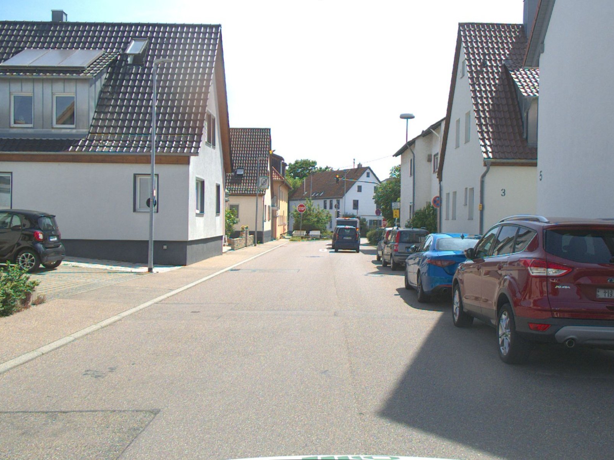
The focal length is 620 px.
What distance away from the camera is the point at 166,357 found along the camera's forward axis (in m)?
7.46

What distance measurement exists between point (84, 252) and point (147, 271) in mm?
4265

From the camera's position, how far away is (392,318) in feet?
34.8

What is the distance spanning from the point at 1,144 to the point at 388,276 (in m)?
14.6

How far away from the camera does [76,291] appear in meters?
13.6

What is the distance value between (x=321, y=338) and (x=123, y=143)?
54.8 ft

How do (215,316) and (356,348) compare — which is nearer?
(356,348)

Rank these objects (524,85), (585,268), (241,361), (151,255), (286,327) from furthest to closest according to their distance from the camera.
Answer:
(524,85)
(151,255)
(286,327)
(241,361)
(585,268)

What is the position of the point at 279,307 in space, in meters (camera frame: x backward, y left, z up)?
(-12.01, 0.52, -1.43)

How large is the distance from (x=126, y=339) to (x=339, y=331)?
3065 millimetres

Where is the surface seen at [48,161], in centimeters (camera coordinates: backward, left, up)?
(-2278, 943, 237)

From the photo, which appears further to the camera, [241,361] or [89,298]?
[89,298]

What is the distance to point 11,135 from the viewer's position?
23048mm

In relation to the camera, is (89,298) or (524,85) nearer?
(89,298)

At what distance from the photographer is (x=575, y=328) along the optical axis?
6420mm

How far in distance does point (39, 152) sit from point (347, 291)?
13.8 meters

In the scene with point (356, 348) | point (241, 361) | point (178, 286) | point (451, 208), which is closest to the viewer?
point (241, 361)

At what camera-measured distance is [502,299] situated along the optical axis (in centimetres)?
718

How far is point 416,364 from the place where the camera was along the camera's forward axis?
707 centimetres

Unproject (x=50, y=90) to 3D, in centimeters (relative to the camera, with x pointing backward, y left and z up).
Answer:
(-2335, 961, 499)

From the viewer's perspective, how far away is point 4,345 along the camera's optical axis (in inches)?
308

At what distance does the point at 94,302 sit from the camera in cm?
1201

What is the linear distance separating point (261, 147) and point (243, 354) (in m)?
47.3
